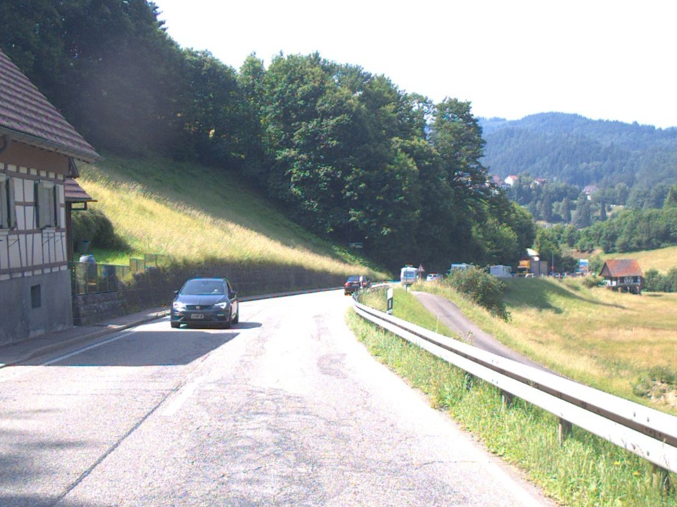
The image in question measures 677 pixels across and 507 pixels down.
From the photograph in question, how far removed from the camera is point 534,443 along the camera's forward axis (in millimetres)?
8036

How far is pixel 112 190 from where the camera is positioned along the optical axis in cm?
6376

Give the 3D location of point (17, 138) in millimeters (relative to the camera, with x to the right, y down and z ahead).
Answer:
(-6005, -2050, 17382)

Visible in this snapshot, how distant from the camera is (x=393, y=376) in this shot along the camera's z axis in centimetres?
1520

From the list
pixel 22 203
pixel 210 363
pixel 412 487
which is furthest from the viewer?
pixel 22 203

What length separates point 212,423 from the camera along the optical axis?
977cm

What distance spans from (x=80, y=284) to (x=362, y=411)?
17.4 m

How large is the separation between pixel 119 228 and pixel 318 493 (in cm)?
4526

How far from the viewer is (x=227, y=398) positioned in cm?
1178

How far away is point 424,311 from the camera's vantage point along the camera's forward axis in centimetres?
6298

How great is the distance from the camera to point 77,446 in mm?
8243

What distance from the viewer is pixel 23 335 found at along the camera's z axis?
20044 millimetres

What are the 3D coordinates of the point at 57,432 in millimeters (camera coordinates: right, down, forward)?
(-2710, 1648, 8930)

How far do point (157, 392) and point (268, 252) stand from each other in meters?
57.4

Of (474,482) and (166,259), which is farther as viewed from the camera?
(166,259)

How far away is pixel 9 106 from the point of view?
1893 cm

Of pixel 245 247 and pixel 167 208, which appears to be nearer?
pixel 245 247

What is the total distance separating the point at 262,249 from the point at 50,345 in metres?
50.8

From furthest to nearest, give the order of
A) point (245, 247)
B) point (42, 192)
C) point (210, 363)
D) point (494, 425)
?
point (245, 247) → point (42, 192) → point (210, 363) → point (494, 425)

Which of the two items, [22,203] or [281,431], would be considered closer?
[281,431]

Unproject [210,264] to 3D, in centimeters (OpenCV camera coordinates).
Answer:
(-750, 63, 5478)

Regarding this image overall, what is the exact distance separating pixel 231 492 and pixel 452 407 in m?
5.20

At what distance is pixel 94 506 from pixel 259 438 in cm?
296
